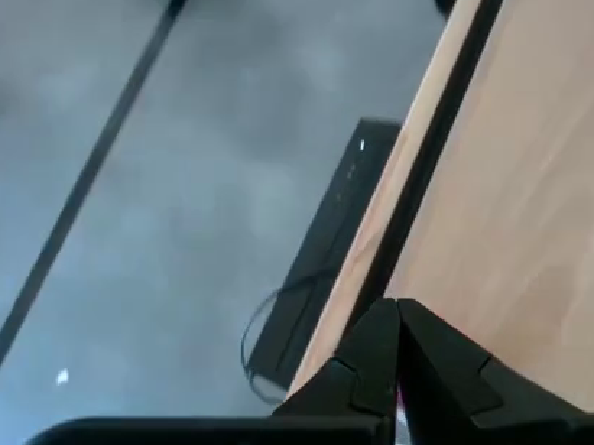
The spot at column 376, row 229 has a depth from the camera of 33.6 cm.
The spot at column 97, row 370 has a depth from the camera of 143.1 cm.
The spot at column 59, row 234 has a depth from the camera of 163.7 cm.
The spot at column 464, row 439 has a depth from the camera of 5.7 cm.
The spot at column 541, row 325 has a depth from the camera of 25.0 cm.
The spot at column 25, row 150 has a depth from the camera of 181.0 cm.
